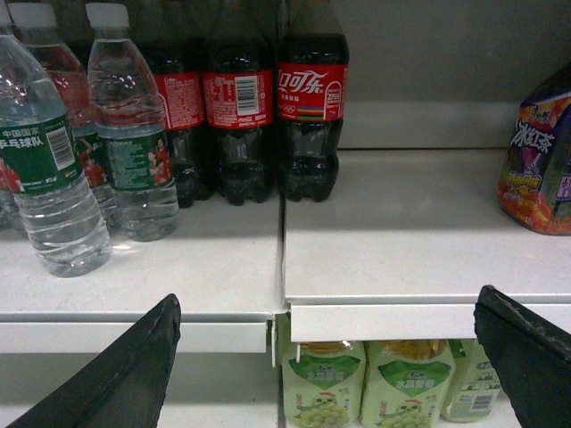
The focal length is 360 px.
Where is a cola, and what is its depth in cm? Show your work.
Position in the image: (314, 51)
Edges: (277, 99), (343, 101)
Size in the image = sqrt((343 - 277)^2 + (101 - 99)^2) = 66 px
Real size ≈ 7.3 cm
Depth = focal length * real size / size in the image = 360 * 7.3 / 66 = 39.8 cm
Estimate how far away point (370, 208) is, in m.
0.436
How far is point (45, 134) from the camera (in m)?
0.272
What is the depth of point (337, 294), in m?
0.303
